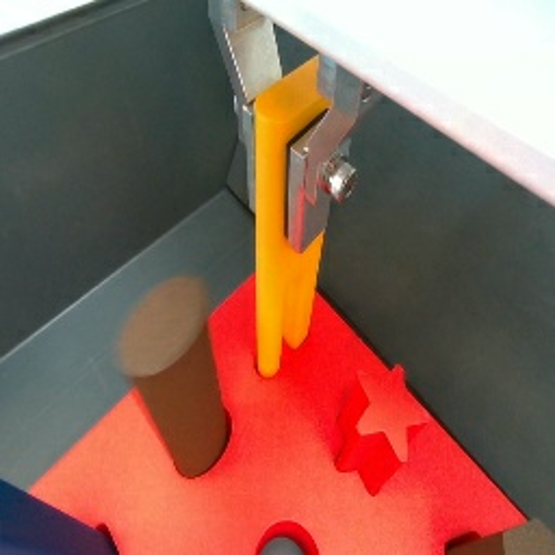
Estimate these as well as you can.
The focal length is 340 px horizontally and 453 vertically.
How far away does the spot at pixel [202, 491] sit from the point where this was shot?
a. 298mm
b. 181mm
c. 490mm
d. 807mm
b

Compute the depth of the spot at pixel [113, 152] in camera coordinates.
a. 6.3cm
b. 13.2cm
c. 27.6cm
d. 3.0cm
c

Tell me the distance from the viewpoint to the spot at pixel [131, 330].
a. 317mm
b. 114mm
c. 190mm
b

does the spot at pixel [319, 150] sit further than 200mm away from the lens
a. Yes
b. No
b

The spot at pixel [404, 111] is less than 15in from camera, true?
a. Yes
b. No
a

